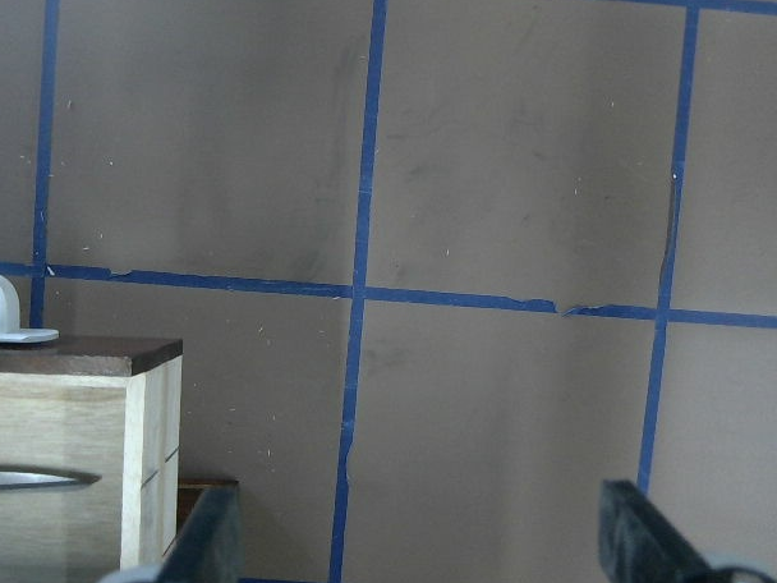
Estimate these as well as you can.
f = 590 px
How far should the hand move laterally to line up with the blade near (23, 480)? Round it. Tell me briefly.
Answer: 21 cm to the left or so.
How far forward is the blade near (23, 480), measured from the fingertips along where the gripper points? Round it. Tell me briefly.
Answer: 17 cm along the approach axis.
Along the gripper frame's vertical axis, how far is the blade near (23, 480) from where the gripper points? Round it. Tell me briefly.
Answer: The gripper should go 7 cm down.
